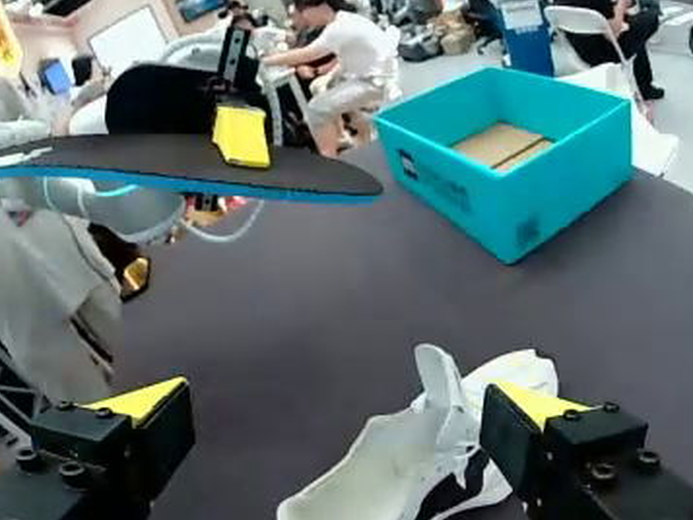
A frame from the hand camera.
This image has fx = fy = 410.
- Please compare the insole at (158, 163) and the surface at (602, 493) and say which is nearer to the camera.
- The surface at (602, 493)
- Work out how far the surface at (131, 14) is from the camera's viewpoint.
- 4878 millimetres
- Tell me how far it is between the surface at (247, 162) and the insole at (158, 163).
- 43 millimetres
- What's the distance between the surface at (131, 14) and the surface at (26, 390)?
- 5828 millimetres
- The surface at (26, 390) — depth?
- 1601 millimetres
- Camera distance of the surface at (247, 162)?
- 183 millimetres
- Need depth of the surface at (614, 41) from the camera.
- 1587 millimetres
